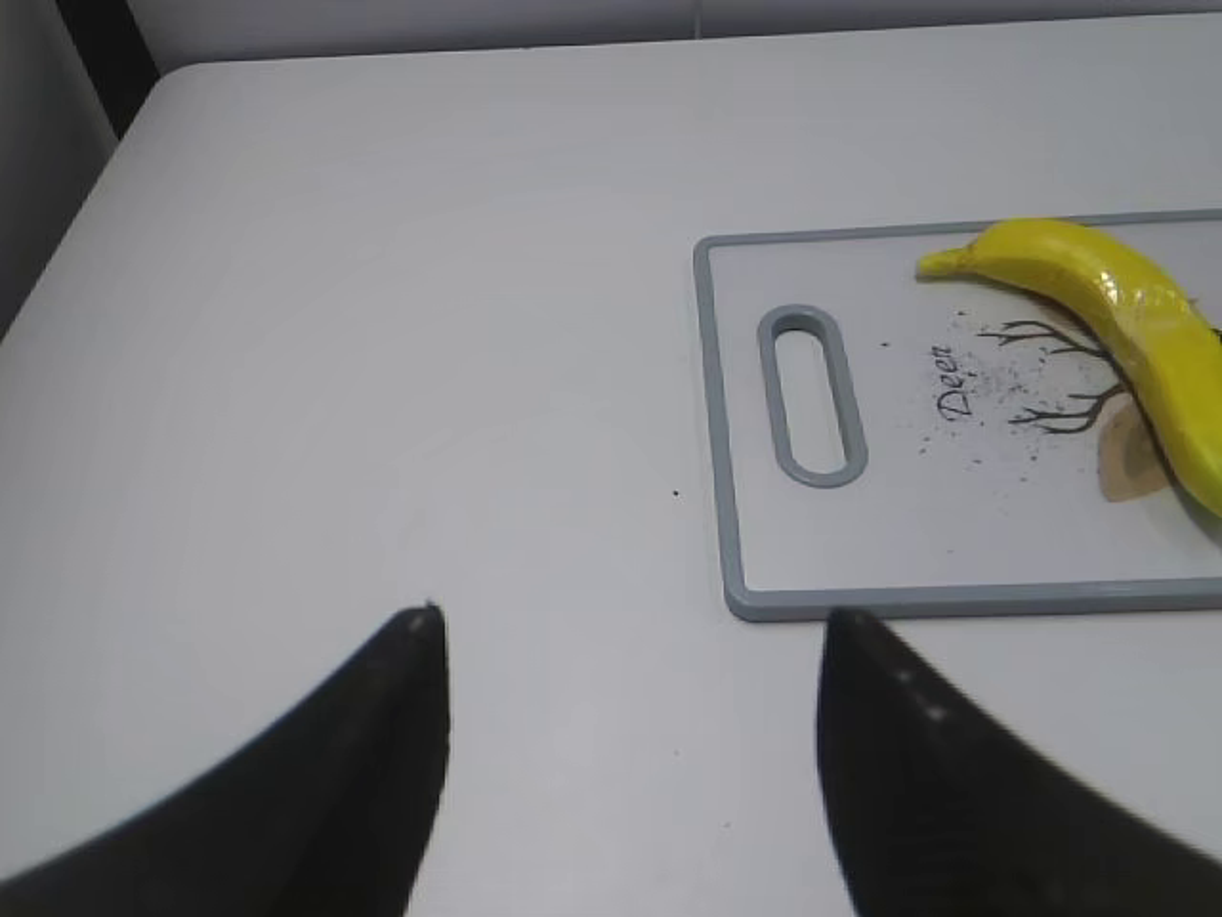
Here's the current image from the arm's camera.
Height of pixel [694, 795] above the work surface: 0.00 m
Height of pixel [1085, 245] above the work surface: 0.04 m
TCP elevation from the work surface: 0.22 m
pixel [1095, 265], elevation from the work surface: 0.04 m
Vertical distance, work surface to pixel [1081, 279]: 0.03 m
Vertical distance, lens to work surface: 0.34 m
